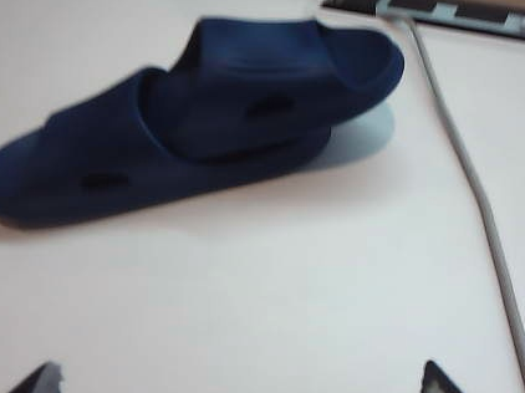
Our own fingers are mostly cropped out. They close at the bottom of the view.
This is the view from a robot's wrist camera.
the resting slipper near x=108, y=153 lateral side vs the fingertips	Left.
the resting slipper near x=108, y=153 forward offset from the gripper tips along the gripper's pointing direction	28.9 centimetres.
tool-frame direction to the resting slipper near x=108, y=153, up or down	Down.
